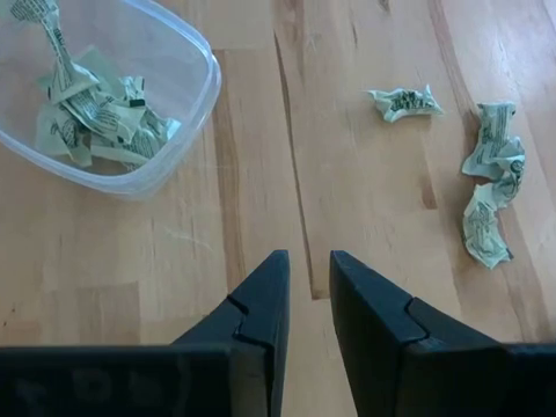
1. Depth estimate for point (131, 94), please.
(A) 48.2 centimeters (B) 24.4 centimeters (C) 34.3 centimeters (D) 17.4 centimeters
(D)
2. What's the z-distance of point (546, 304) from the camera?
(A) 49.5 centimeters (B) 10.6 centimeters (C) 22.9 centimeters (D) 107.0 centimeters
(C)
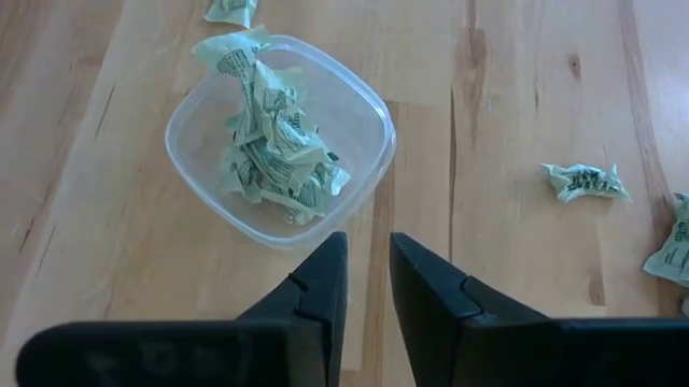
3. Depth estimate for point (15, 126), please.
(A) 20.4 centimeters (B) 48.1 centimeters (C) 31.4 centimeters (D) 73.9 centimeters
(A)
4. What's the z-distance of point (423, 275) from the camera?
(A) 7.5 centimeters (B) 58.0 centimeters (C) 29.3 centimeters (D) 14.8 centimeters
(A)
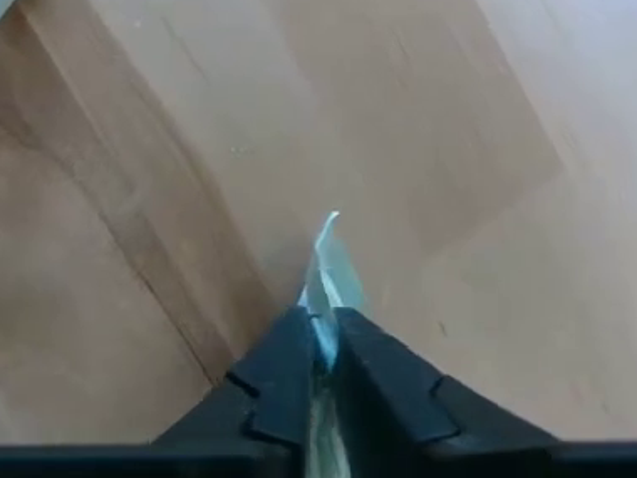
5. Depth estimate for point (265, 311), please.
(A) 11.7 centimeters (B) 24.0 centimeters
(A)
6. What's the z-distance of point (114, 342) from the camera?
(A) 20.2 centimeters (B) 6.0 centimeters (C) 3.2 centimeters (D) 11.0 centimeters
(D)
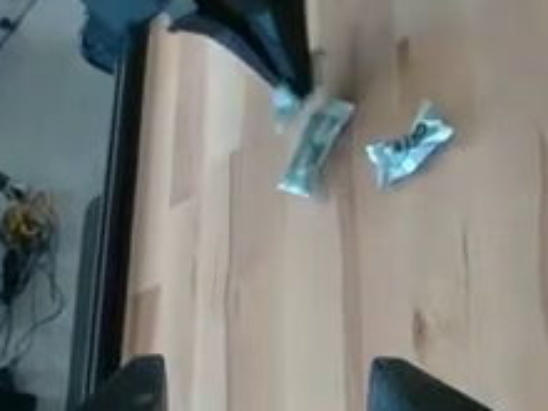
7. Depth estimate for point (203, 409), please.
(A) 29.3 centimeters (B) 47.1 centimeters
(B)
8. What's the z-distance of point (412, 198) from the camera?
(A) 105.6 centimeters (B) 23.5 centimeters (C) 64.0 centimeters (D) 38.8 centimeters
(D)
